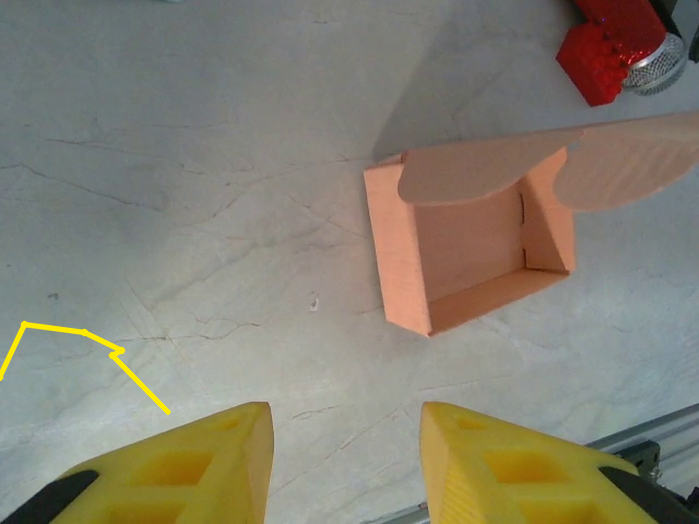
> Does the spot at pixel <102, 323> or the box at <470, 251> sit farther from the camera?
The box at <470, 251>.
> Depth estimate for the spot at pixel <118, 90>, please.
20 cm.
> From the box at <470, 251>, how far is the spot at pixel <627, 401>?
31 cm.
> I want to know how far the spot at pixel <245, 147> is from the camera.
24 cm.
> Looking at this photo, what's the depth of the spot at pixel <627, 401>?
47 cm.
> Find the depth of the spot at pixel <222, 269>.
24 cm.
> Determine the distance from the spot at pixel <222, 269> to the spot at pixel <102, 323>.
6 cm.
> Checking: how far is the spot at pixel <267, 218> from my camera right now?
25 cm.
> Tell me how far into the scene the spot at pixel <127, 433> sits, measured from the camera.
22 cm.
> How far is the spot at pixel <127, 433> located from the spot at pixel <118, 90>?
17 cm.
